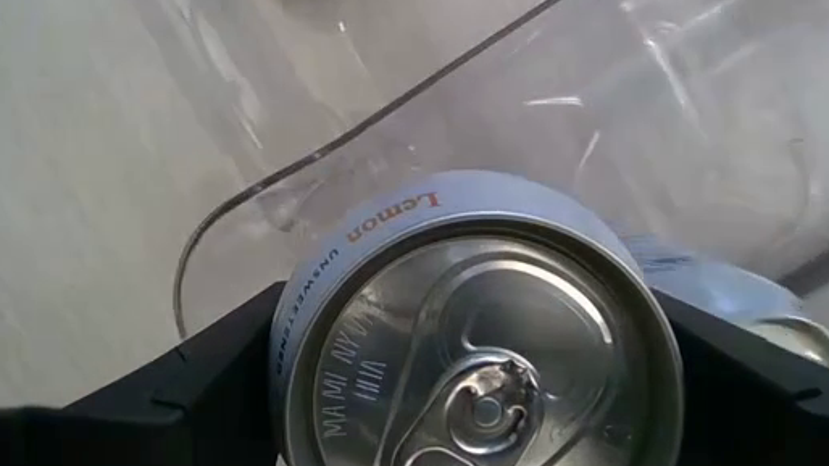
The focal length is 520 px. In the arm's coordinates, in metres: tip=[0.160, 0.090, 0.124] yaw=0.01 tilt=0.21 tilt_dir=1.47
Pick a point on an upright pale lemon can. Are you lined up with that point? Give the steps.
Upright pale lemon can: at (471, 358)
Spot straight below the gripper: (457, 302)
Offset right in the picture ≈ -0.002 m
Offset up in the picture ≈ 0.003 m
Picture right, in the arm's axes = (cos(yaw), sin(yaw)) = (cos(0.01), sin(0.01)) = (1.000, 0.010)
Picture up, in the arm's axes = (-sin(yaw), cos(yaw)) = (-0.010, 1.000)
Move = offset right × picture right + offset up × picture up = -0.002 × (1.000, 0.010) + 0.003 × (-0.010, 1.000) = (-0.002, 0.003) m
Target = tip + move = (0.160, 0.090) + (-0.002, 0.003) = (0.158, 0.093) m
Distance to move = √((-0.002)² + 0.003²) = 0.004 m
Lined up (within 0.02 m)? 0.004 < 0.02, so yes
